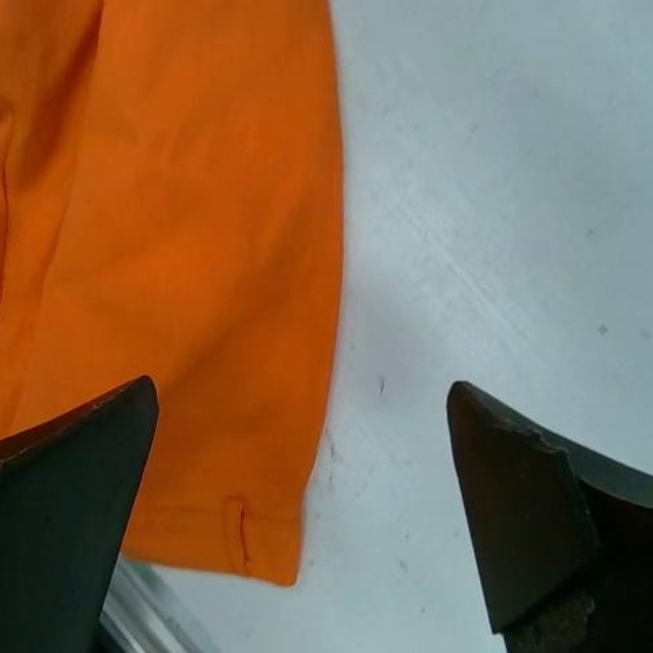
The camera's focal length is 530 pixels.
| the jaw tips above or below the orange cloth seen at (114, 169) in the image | below |
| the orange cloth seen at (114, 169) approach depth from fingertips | 147 mm |
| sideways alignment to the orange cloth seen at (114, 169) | 98 mm to the left |
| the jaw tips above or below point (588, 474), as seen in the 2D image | above |
